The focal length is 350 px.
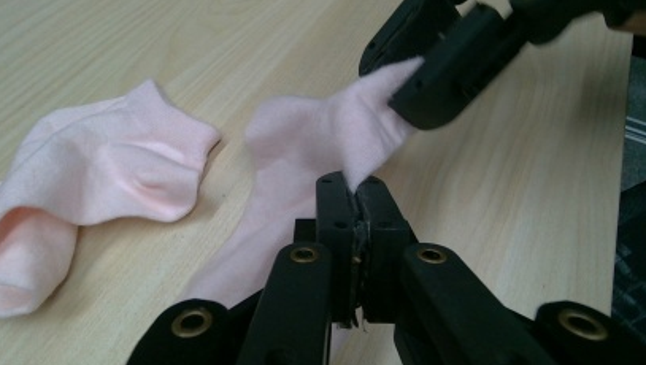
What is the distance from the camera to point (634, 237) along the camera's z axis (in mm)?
173

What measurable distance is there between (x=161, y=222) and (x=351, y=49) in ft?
0.49

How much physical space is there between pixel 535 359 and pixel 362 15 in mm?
236

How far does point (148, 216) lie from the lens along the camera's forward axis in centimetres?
14.6

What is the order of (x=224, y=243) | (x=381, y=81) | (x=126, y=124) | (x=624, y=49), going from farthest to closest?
(x=624, y=49)
(x=126, y=124)
(x=224, y=243)
(x=381, y=81)

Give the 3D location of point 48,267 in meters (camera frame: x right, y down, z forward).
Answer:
(-0.102, 0.032, 0.125)

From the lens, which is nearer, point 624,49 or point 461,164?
point 461,164

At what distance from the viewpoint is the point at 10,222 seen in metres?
0.12

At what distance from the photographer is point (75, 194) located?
14.0 centimetres

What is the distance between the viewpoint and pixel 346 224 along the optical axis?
78 mm

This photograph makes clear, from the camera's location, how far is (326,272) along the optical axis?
64mm

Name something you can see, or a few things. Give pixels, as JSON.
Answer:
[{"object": "pale pink sock", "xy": [315, 137]}]

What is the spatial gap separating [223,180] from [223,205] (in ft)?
0.05

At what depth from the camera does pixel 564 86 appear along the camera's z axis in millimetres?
202

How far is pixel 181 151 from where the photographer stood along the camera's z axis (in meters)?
0.17

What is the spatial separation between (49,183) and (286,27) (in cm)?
16.4

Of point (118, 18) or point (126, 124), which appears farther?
point (118, 18)

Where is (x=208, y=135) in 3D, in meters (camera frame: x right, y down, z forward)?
(-0.056, -0.023, 0.169)
